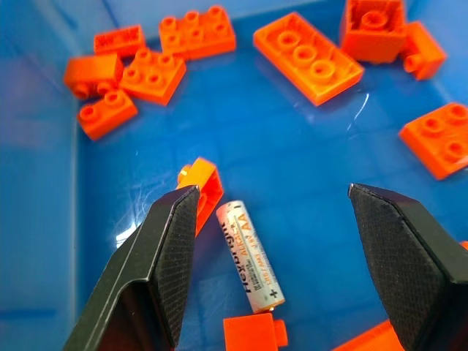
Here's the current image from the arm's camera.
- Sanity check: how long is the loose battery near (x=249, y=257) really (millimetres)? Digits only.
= 49
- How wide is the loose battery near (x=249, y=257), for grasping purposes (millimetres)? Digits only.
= 14
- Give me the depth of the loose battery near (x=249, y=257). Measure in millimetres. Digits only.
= 123
